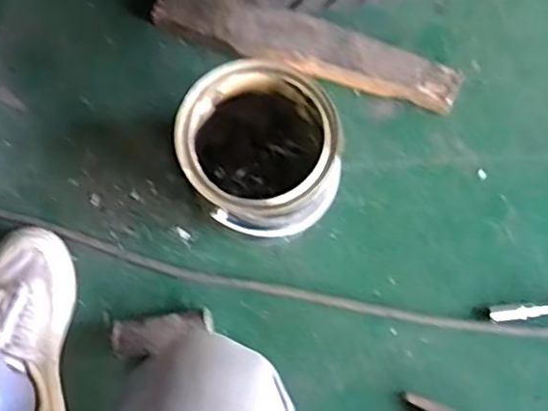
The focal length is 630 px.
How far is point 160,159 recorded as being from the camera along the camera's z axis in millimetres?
774

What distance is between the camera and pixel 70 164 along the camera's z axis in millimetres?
779

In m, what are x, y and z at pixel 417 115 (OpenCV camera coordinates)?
(0.176, -0.111, 0.784)

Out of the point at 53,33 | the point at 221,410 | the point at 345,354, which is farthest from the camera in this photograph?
the point at 53,33

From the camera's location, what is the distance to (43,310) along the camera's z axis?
678mm

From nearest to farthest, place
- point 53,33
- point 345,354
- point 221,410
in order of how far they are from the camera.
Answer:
point 221,410 → point 345,354 → point 53,33

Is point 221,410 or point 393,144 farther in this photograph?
point 393,144

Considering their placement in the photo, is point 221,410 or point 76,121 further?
point 76,121

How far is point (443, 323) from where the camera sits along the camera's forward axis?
2.345ft

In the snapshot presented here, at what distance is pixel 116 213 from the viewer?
0.763 meters

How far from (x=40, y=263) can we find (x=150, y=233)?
131 millimetres

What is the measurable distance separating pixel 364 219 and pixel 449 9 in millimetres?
300

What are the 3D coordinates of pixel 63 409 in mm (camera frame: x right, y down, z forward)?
(-232, 224, 685)

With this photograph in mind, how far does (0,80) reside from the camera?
794 millimetres

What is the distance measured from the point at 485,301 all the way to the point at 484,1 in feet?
1.255

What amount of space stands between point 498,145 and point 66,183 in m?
0.529

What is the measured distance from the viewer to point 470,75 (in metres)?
0.790

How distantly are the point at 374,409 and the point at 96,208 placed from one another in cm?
40.1

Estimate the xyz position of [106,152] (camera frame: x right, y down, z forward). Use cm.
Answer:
(-20.9, -6.6, 78.0)

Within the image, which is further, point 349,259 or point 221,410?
point 349,259

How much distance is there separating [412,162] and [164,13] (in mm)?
362

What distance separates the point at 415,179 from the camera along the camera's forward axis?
2.525 ft

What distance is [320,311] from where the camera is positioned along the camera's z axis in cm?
73.3
